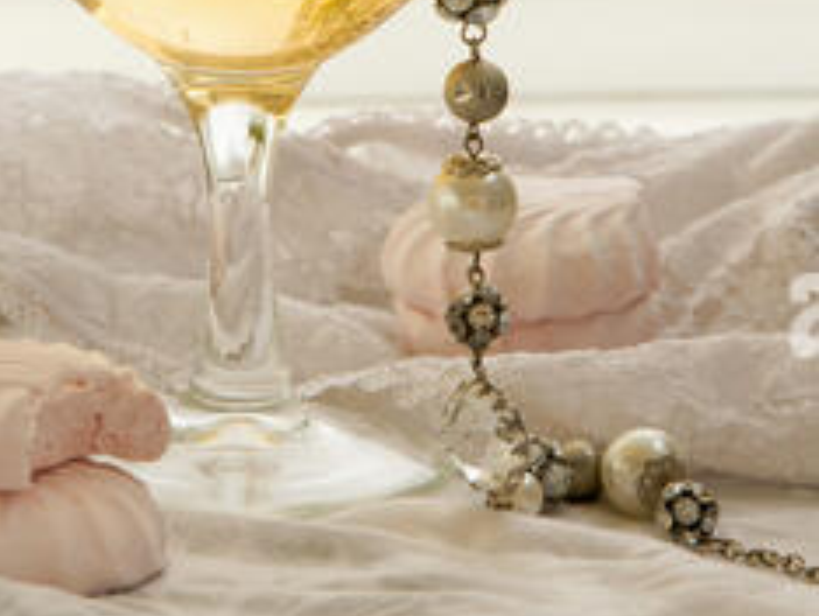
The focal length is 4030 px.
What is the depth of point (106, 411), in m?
0.69
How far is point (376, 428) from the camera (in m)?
0.78
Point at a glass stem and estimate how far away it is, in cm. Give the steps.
Location: (239, 264)
Edge pixels: (236, 103), (243, 411)
Size in the image = sqrt((243 - 236)^2 + (411 - 103)^2) = 308 px
Actual size ≈ 6.0 cm
Distance = focal length * actual size / size in the image = 4030 * 6.0 / 308 = 78.5 cm
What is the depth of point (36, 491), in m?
0.67
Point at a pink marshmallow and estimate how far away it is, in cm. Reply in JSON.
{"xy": [26, 526], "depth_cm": 66.7}
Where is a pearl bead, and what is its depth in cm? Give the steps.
Location: (474, 204)
Edge pixels: (456, 155), (484, 250)
Size in the image = sqrt((484 - 456)^2 + (250 - 155)^2) = 99 px
Actual size ≈ 1.9 cm
Distance = focal length * actual size / size in the image = 4030 * 1.9 / 99 = 77.3 cm
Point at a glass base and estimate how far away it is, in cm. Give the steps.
Location: (281, 463)
Edge pixels: (138, 467), (446, 470)
Size in the image = sqrt((446 - 138)^2 + (470 - 467)^2) = 308 px
Actual size ≈ 5.8 cm
Distance = focal length * actual size / size in the image = 4030 * 5.8 / 308 = 75.9 cm
